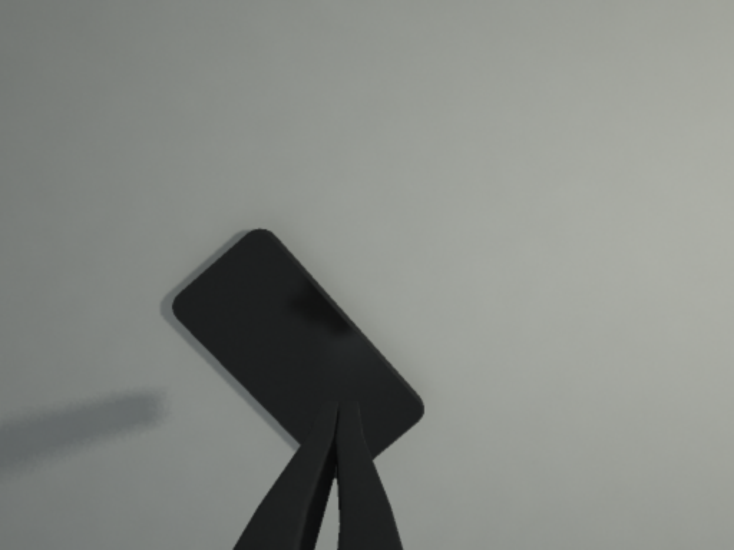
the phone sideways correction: left: 0.03 m
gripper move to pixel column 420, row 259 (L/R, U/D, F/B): right: 0.04 m / up: 0.05 m / forward: 0.08 m
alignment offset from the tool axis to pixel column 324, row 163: left: 0.01 m / up: 0.11 m
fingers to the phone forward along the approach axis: 0.07 m
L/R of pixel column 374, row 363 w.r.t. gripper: right
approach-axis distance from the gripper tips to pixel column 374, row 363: 0.07 m
